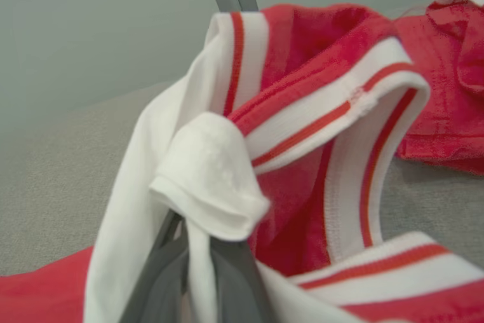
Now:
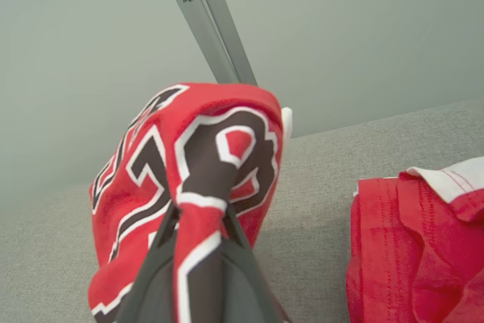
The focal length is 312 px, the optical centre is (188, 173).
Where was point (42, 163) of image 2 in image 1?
[34, 105]
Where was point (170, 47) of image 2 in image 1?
out of view
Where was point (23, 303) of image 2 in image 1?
[29, 199]
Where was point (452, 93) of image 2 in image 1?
hidden
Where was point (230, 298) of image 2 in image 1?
on the gripper
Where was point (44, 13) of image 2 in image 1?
out of view
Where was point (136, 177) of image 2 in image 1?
moved
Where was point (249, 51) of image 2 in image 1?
out of view
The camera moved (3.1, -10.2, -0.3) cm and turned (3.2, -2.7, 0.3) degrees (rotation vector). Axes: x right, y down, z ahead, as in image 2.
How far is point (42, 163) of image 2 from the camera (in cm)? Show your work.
Match in image 1: (34, 105)
Lens distortion: small
Without the rotation = (34, 105) rotated by (-3.2, 2.7, -0.3) degrees = (53, 125)
Parallax in y = 125 - 163 = -38 px
Pixels from centre = 125 - 173 = -48 px
Depth = (focal length * move down - pixels from centre * move ahead) / parallax = (312 * (-10.2) - (-48) * (-0.3)) / (-38) = (-3182.4 - 14.4) / (-38) = -3196.8 / (-38) = 84.1 cm
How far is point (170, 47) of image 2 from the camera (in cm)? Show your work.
Match in image 1: out of view, so can't triangulate
Depth ≈ 55.9 cm
